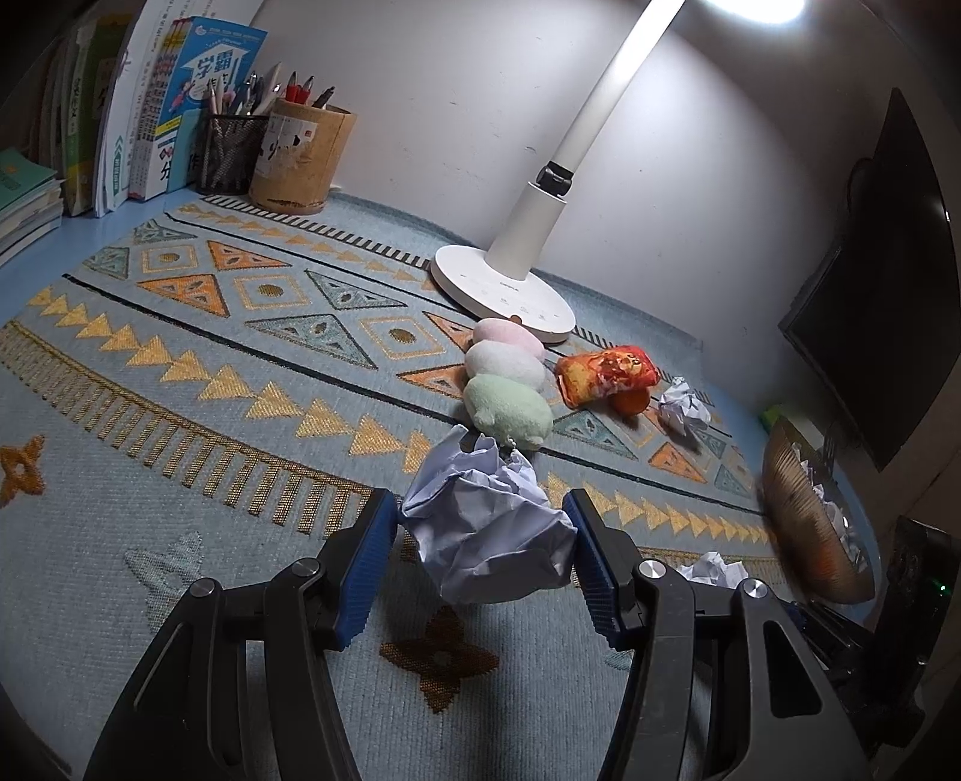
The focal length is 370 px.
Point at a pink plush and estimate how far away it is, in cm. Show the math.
Position in the image: (495, 329)
Edge pixels: (474, 327), (542, 345)
Apparent span = √((542 - 474)² + (345 - 327)²) = 70 px
Actual span ≈ 5.2 cm
Depth = focal length · actual span / apparent span = 370 · 5.2 / 70 = 27.5 cm
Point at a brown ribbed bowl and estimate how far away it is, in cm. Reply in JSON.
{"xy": [785, 492], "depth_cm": 25.2}
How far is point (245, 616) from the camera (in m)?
0.060
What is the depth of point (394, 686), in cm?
9.6
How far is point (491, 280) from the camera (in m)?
0.344
